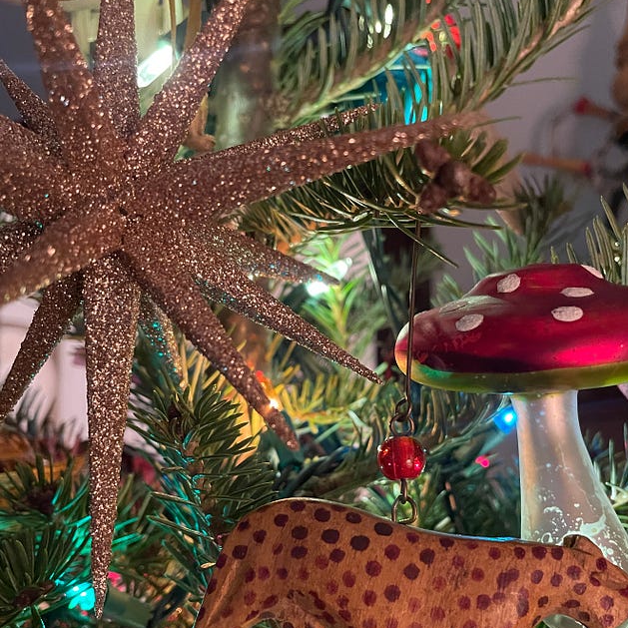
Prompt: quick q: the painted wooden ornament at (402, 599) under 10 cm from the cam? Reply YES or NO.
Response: NO

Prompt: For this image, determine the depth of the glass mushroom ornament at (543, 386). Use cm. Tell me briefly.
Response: The depth is 24.7 cm.

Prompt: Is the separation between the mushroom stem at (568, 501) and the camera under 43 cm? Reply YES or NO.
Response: YES

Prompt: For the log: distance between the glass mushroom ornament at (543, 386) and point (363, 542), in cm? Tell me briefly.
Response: Best guess: 4.5 cm.

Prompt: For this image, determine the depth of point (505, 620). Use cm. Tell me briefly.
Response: Around 23.8 cm.

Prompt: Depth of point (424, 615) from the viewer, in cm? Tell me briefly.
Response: It's about 23.8 cm away.

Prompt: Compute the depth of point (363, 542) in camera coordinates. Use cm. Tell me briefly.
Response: About 24.0 cm.

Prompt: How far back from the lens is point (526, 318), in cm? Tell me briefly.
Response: Maybe 24.4 cm.

